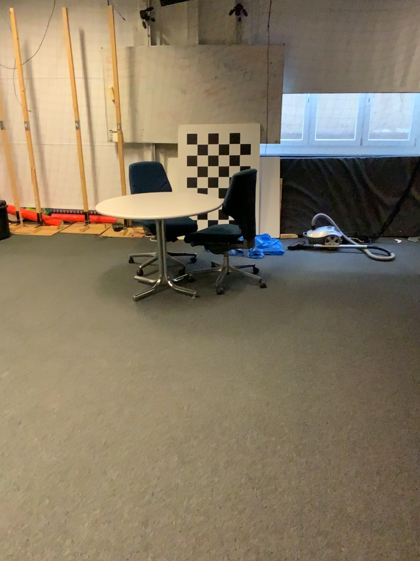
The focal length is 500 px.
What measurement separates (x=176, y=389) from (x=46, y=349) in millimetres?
964

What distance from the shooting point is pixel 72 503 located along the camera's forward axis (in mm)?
1965

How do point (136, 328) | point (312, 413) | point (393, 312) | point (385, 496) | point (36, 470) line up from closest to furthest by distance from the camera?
1. point (385, 496)
2. point (36, 470)
3. point (312, 413)
4. point (136, 328)
5. point (393, 312)

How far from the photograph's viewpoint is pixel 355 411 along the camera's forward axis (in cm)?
254

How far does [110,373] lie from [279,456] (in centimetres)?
114

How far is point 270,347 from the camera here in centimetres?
320

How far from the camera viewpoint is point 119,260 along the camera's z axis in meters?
4.89

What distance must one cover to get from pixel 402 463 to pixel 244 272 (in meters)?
2.58

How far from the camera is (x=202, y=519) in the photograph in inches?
74.5

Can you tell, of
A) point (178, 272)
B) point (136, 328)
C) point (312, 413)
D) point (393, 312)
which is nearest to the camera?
point (312, 413)

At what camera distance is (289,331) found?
342 centimetres

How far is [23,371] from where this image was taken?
9.60ft

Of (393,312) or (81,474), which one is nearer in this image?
(81,474)

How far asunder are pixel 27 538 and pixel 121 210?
245 centimetres

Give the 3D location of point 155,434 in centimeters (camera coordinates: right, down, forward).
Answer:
(-26, 72, 237)

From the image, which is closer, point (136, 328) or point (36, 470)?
point (36, 470)

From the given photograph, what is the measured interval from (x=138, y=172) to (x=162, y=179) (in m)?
0.23

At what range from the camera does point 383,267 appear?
4676 millimetres

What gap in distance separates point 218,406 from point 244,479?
0.54 meters

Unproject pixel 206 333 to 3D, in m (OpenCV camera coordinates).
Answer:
(-0.02, 0.36, 3.39)

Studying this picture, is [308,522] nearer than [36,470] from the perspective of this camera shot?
Yes

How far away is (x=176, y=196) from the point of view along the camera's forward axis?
408cm

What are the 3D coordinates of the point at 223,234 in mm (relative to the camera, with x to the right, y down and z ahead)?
(114, -396, 4288)
